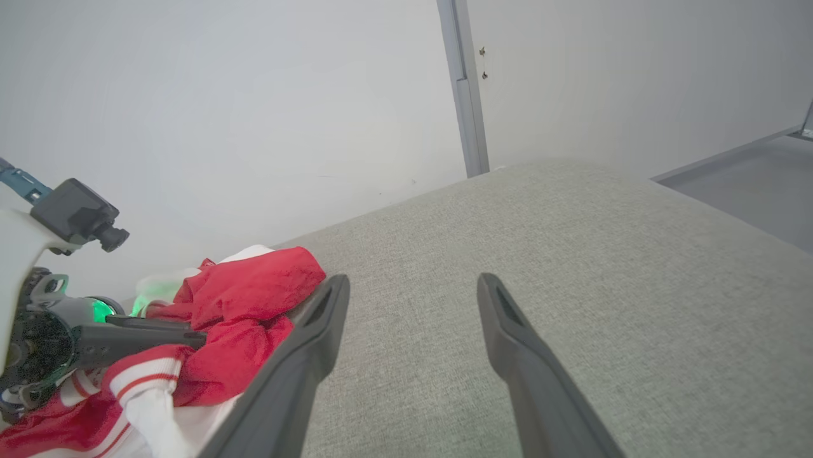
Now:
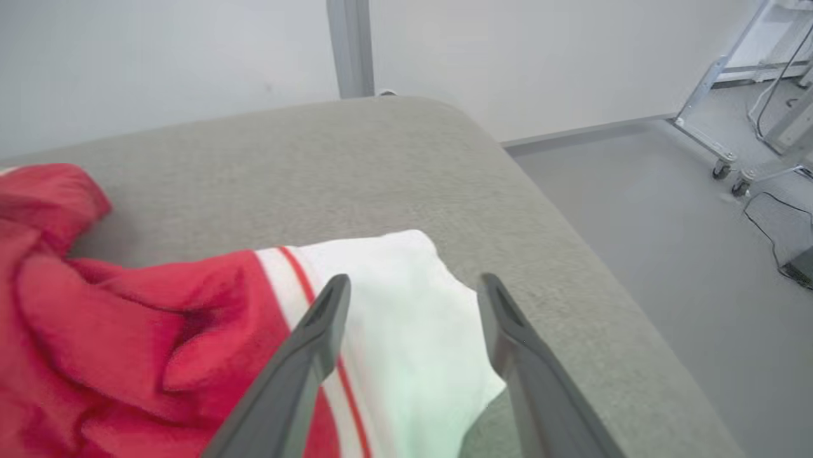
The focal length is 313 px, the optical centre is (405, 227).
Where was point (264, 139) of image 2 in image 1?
[439, 207]
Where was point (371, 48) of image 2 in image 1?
[485, 135]
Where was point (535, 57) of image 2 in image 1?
[630, 109]
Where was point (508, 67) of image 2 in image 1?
[606, 123]
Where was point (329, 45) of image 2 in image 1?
[455, 139]
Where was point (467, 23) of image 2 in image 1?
[561, 97]
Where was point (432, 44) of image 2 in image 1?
[535, 120]
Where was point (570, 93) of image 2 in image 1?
[675, 132]
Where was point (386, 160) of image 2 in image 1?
[549, 201]
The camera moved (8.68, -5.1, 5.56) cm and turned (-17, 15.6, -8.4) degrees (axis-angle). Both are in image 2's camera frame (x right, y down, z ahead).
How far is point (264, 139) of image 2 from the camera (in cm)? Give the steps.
In image 1: (439, 207)
Lens distortion: small
Without the rotation = (439, 207) rotated by (17, -15.6, 8.4) degrees = (362, 107)
Shift in x = 362 − 264 = 98 px
Pixels from centre = 362 − 405 = -43 px
Depth = (focal length × move right − pixels from centre × move ahead) ÷ shift = (313 × 8.68 − (-43) × 5.56) ÷ 98 = (2716.84 − (-239.08)) ÷ 98 = 2955.92 ÷ 98 = 30.2 cm
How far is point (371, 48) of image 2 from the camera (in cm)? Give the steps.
In image 1: (485, 135)
Lens distortion: small
Without the rotation = (485, 135) rotated by (17, -15.6, 8.4) degrees = (424, 36)
Shift in x = 424 − 371 = 53 px
Pixels from centre = 424 − 405 = 19 px
Depth = (focal length × move right − pixels from centre × move ahead) ÷ shift = (313 × 8.68 − 19 × 5.56) ÷ 53 = (2716.84 − 105.64) ÷ 53 = 2611.2 ÷ 53 = 49.3 cm
